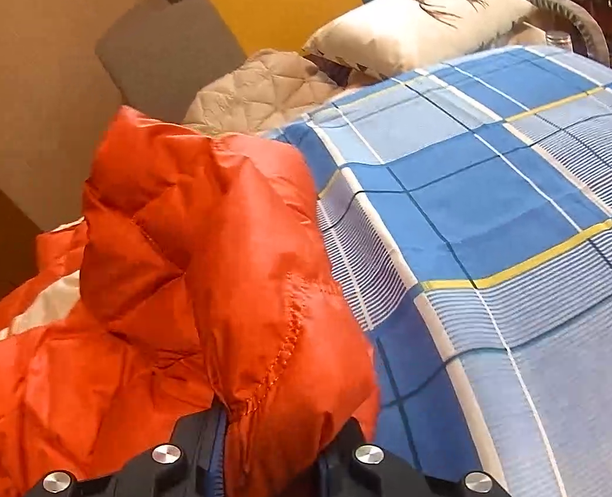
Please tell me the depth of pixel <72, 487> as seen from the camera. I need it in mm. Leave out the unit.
52

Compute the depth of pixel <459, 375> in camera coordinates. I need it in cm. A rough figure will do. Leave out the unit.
15

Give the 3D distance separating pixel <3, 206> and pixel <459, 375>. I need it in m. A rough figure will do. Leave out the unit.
1.88

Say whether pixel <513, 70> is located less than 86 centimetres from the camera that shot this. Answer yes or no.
Yes

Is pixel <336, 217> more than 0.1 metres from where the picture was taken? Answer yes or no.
Yes

